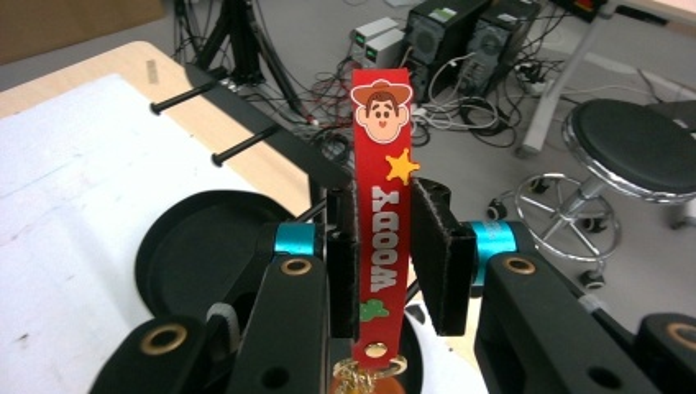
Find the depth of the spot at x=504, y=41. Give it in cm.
approximately 137.2 cm
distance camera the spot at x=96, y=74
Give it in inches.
approximately 21.7 in
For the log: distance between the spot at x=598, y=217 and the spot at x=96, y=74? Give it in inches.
approximately 54.4 in
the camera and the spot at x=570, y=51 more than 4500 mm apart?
no
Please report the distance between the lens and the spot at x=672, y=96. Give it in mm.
approximately 1768 mm
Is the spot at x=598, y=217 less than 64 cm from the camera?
no
